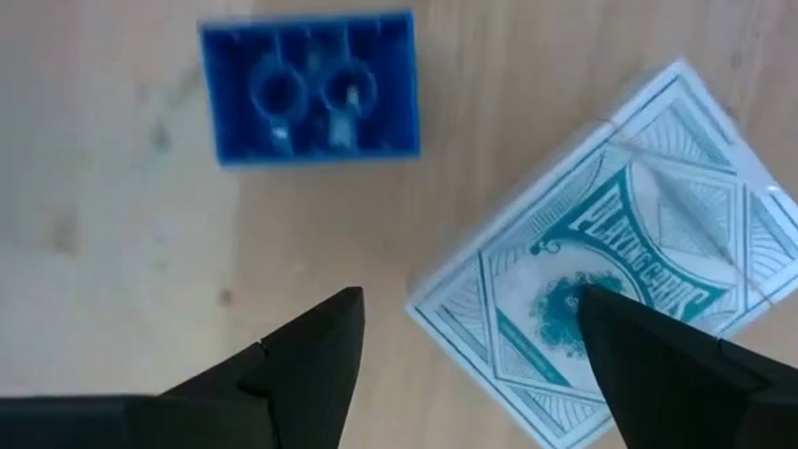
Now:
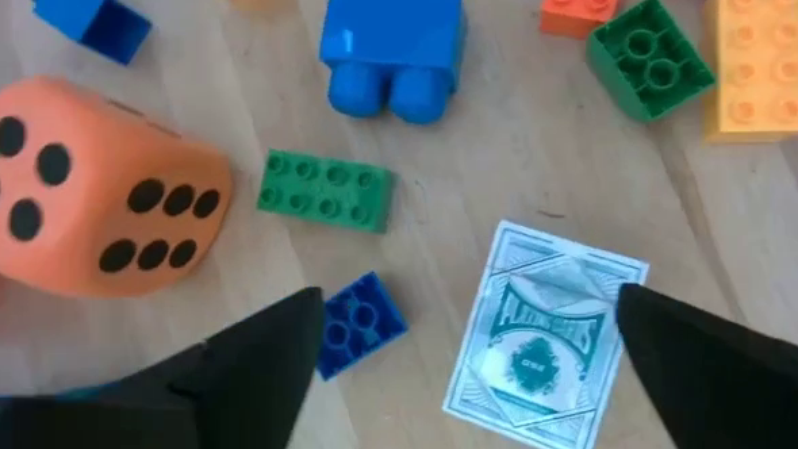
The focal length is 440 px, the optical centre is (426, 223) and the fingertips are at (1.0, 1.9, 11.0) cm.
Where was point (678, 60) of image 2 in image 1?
out of view
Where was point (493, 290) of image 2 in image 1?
[593, 166]
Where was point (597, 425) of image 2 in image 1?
[608, 426]
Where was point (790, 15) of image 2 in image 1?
out of view
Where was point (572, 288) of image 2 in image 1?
[711, 232]
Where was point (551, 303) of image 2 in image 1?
[665, 236]
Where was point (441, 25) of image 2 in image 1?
out of view
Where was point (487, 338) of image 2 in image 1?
[537, 237]
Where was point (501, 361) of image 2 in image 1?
[536, 282]
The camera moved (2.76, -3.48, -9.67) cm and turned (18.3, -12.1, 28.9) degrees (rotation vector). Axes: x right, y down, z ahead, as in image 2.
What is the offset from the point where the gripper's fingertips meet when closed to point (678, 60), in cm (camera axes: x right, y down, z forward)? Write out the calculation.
In image 1: out of view, so can't triangulate
Depth by eye: about 18.6 cm
Right of the camera: about 10.8 cm
Down from the camera: about -7.0 cm
Offset = (right, down, depth) - fingertips = (10.8, -7.0, 18.6) - (1.0, 1.9, 11.0) = (9.8, -8.9, 7.6) cm
Between the fingers? no
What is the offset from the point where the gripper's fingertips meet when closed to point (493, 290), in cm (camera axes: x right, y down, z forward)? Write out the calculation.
In image 1: (593, 166)
Lens distortion: small
With the camera's turn undone = (593, 166) rotated by (-18.3, 12.1, -28.9) degrees = (683, 199)
Shift in x = 683 - 493 = 190 px
Pixels from centre = 683 - 426 = 257 px
Depth = (focal length * move right - pixels from centre * move ahead) / shift = (440 * 2.76 - 257 * (-9.67)) / 190 = (1214.4 - (-2485.19)) / 190 = 3699.59 / 190 = 19.5 cm
Right of the camera = (x - centre x) * depth / focal length = (493 - 426) * 19.5 / 440 = 3.0 cm
Down from the camera = (y - centre y) * depth / focal length = (290 - 223) * 19.5 / 440 = 3.0 cm
Offset = (right, down, depth) - fingertips = (3.0, 3.0, 19.5) - (1.0, 1.9, 11.0) = (2.0, 1.1, 8.5) cm
Between the fingers? no
